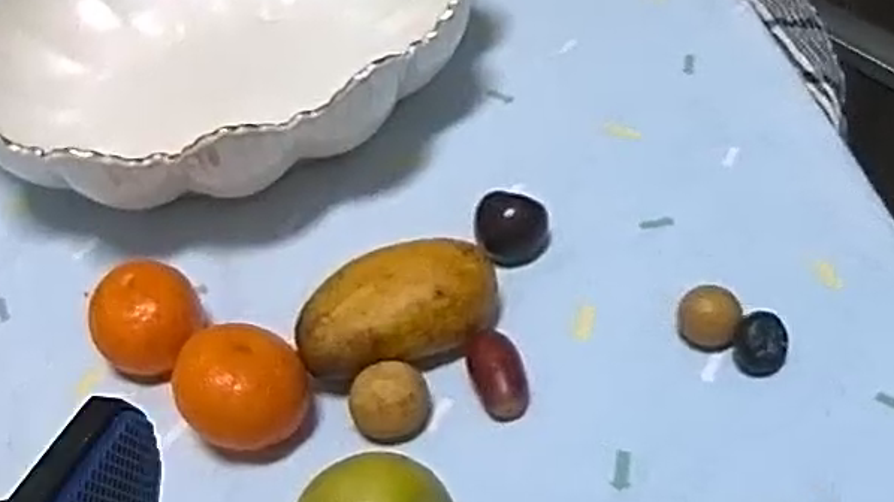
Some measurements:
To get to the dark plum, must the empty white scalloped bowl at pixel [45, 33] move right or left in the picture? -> Right.
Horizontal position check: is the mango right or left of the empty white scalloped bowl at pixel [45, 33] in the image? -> Right.
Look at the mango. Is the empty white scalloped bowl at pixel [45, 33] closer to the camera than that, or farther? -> Farther.
